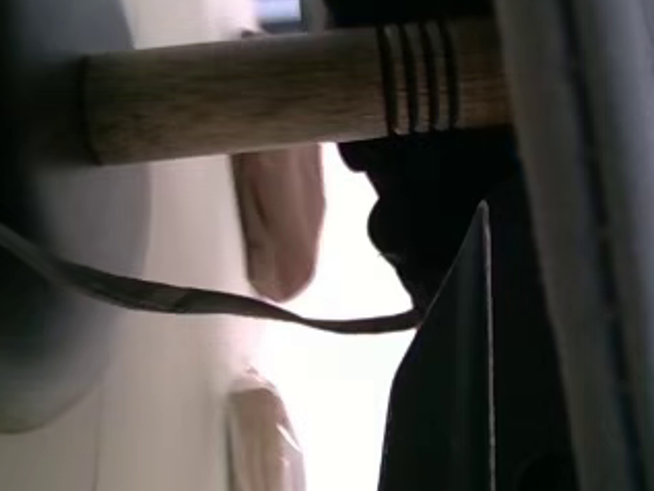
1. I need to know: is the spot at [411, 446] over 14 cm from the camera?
no
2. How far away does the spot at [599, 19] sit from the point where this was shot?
The camera is 5.2 cm from the spot at [599, 19].
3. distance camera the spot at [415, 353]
It's about 7.0 cm away.
